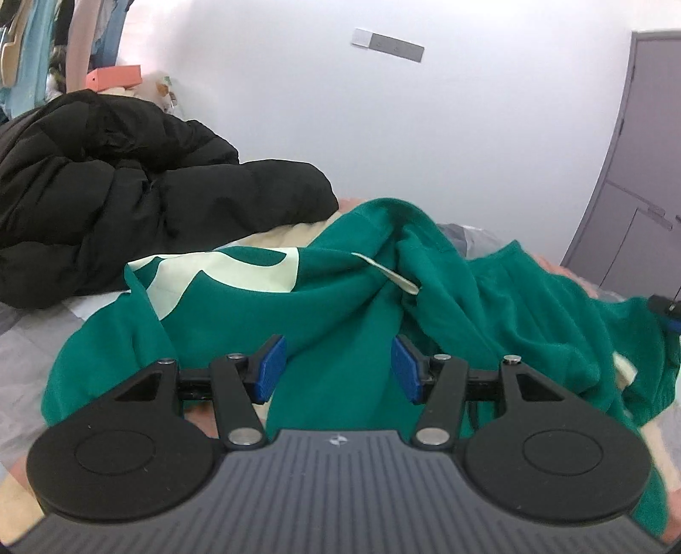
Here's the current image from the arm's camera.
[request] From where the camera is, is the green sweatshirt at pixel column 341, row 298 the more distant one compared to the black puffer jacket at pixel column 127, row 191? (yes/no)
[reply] no
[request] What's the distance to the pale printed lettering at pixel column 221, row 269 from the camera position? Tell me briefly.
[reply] 276 mm or so.
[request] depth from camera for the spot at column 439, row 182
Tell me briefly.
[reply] Close to 1570 mm.
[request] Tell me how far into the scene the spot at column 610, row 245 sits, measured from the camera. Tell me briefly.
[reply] That's 1375 mm.
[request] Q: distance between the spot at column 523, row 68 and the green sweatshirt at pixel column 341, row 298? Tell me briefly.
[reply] Roughly 1728 mm.
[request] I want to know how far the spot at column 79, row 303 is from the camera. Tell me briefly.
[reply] About 271 mm.
